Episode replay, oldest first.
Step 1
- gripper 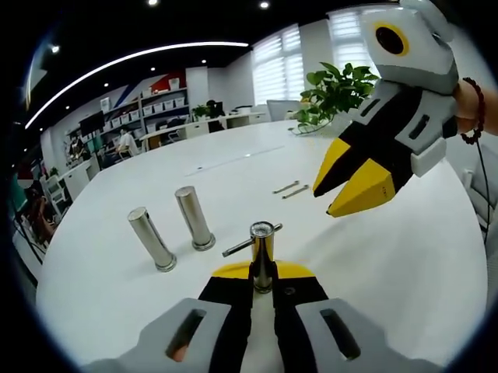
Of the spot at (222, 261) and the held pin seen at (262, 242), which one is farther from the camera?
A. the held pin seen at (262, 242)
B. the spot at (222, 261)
B
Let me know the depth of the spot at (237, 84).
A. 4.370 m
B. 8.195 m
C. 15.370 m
A
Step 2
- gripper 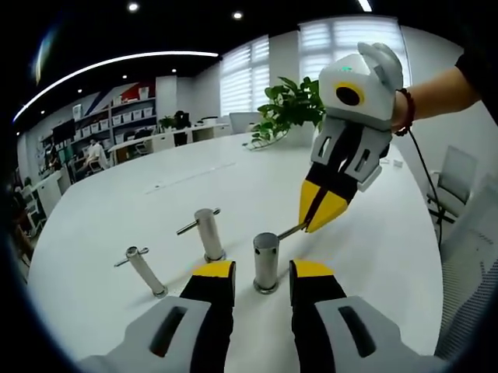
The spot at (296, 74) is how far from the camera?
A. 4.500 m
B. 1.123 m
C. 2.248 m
C
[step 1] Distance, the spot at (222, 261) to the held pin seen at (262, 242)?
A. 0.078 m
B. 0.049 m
A
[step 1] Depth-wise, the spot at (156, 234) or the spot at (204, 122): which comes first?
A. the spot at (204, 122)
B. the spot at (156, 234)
B
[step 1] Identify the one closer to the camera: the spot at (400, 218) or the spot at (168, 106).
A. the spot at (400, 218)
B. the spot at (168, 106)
A
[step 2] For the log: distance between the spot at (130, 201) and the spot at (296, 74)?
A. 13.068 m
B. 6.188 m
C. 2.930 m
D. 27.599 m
C
